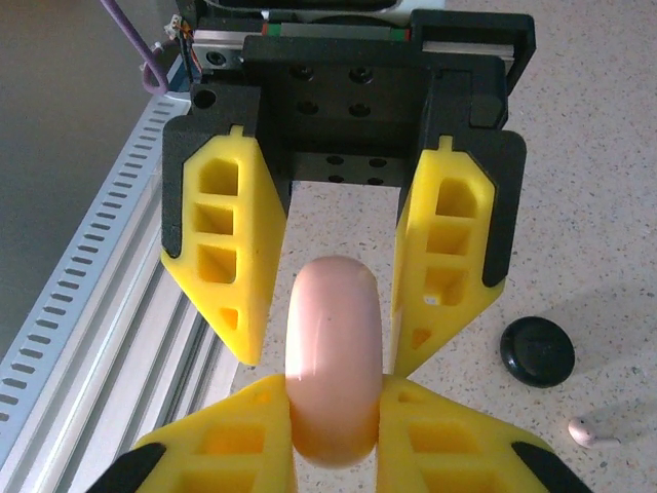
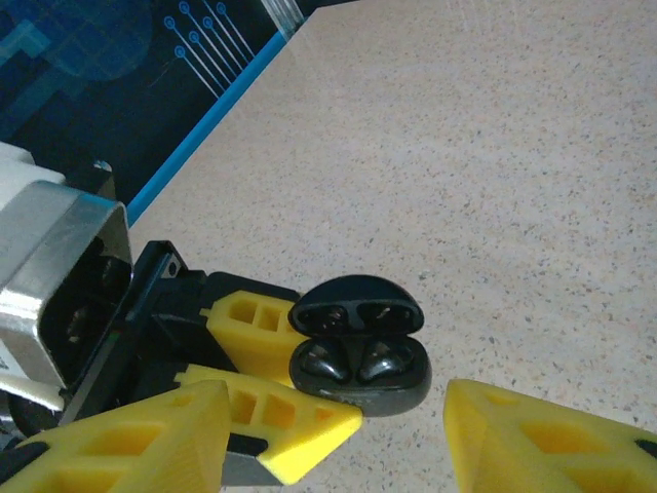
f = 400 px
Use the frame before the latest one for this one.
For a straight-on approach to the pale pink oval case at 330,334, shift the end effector 0 centimeters to the left and 2 centimeters up.
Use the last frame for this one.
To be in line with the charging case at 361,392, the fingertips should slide 1 centimeter to the right.
